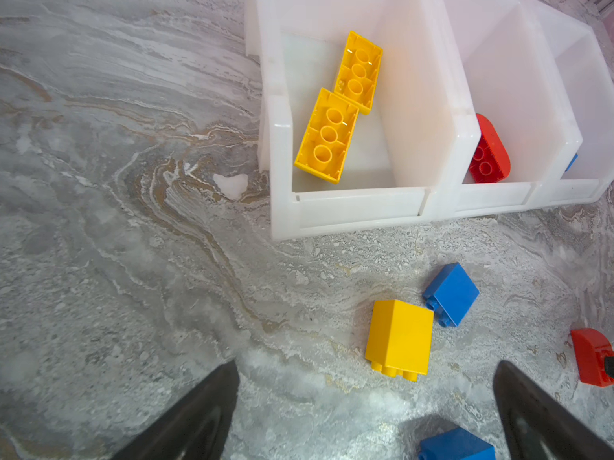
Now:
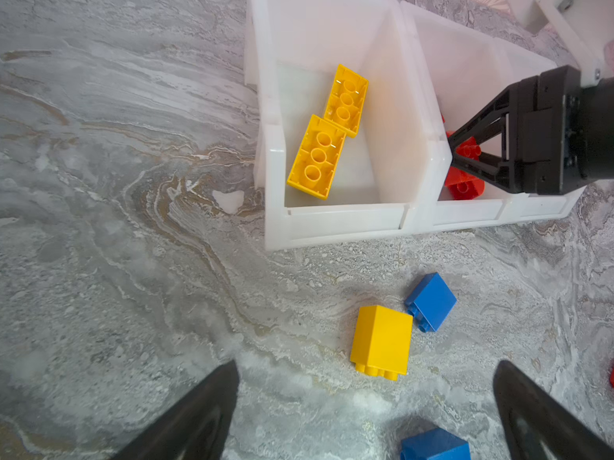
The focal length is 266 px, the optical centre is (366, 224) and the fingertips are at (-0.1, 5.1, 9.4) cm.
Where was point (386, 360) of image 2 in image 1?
[406, 359]
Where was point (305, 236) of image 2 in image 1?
[316, 225]
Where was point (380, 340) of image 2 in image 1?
[399, 337]
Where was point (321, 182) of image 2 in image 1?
[332, 164]
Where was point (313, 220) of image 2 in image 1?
[324, 206]
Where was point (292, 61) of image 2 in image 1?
[298, 29]
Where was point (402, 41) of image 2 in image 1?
[425, 2]
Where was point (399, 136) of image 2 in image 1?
[420, 111]
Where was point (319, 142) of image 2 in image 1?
[329, 119]
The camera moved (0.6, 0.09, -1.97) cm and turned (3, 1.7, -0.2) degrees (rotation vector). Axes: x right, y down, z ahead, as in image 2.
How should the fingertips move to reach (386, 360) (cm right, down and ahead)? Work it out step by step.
In image 1: (406, 359)
Lens distortion: small
With the camera's turn undone = (406, 359) rotated by (-3, -1.7, 0.2) degrees = (398, 377)
Shift in y = 377 − 360 = 17 px
Pixels from centre = 377 − 224 = 153 px
Depth = (focal length × move down − pixels from centre × move ahead) ÷ shift = (266 × 0.09 − 153 × (-1.97)) ÷ 17 = (23.94 − (-301.41)) ÷ 17 = 325.35 ÷ 17 = 19.1 cm
Right of the camera ≈ 1.5 cm
Down from the camera ≈ 9.1 cm
Offset = (right, down, depth) − fingertips = (1.5, 9.1, 19.1) − (-0.1, 5.1, 9.4) = (1.6, 4.0, 9.7) cm
If I closed now, would that point be between the fingertips? no
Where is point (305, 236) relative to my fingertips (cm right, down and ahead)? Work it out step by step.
In image 1: (316, 225)
Lens distortion: small
With the camera's turn undone = (316, 225) rotated by (-3, -1.7, 0.2) degrees = (308, 239)
Shift in x = 308 − 305 = 3 px, too small to triangulate
Depth by eye ≈ 17.9 cm
Right of the camera = (x − centre x) × depth ÷ focal length = (305 − 366) × 17.9 ÷ 266 = -4.1 cm
Down from the camera = (y − centre y) × depth ÷ focal length = (236 − 224) × 17.9 ÷ 266 = 0.8 cm
Offset = (right, down, depth) − fingertips = (-4.1, 0.8, 17.9) − (-0.1, 5.1, 9.4) = (-4.0, -4.3, 8.5) cm
If I closed now, would that point be between the fingertips? no
